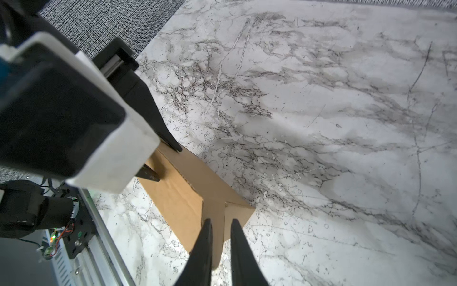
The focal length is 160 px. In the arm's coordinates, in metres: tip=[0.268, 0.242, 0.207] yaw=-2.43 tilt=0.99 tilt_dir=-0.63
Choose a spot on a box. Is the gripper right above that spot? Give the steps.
Box: pixel (191, 196)
Where the gripper would land: (258, 226)
Gap right in the picture ≈ -0.037 m
Gap up in the picture ≈ 0.023 m
Picture right, in the arm's axes = (cos(yaw), sin(yaw)) = (cos(-2.43), sin(-2.43)) = (-0.757, -0.653)
Picture up, in the arm's axes = (-sin(yaw), cos(yaw)) = (0.653, -0.757)
Move = gap right × picture right + gap up × picture up = -0.037 × (-0.757, -0.653) + 0.023 × (0.653, -0.757) = (0.043, 0.007) m
Goal = tip + move = (0.268, 0.242) + (0.043, 0.007) = (0.311, 0.249) m
Length of the move = √(0.043² + 0.007²) = 0.044 m
Lined up (within 0.02 m)? 0.044 ≥ 0.02, so no
